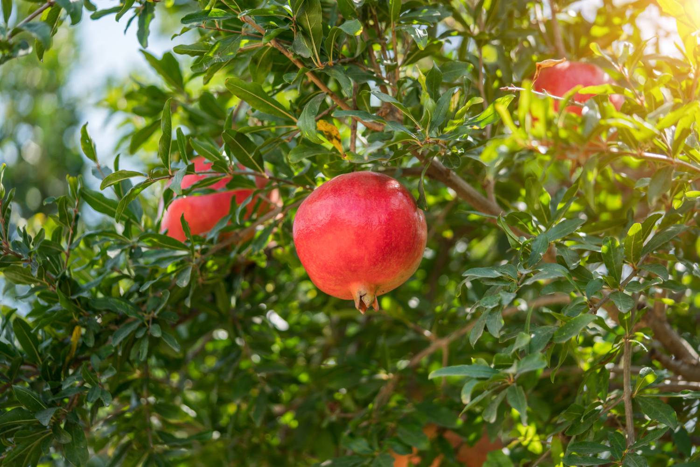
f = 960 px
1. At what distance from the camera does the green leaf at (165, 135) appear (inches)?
Its depth is about 27.7 inches.
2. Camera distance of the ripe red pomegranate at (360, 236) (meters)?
Somewhere near 0.628 meters.
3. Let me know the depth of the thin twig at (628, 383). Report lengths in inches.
It's 25.3 inches away.
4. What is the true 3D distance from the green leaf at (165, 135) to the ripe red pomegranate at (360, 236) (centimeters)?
Just about 17.7 centimeters.
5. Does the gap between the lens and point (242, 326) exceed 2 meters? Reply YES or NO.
NO
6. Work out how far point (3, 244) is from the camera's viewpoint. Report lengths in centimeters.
I'd estimate 72.9 centimeters.
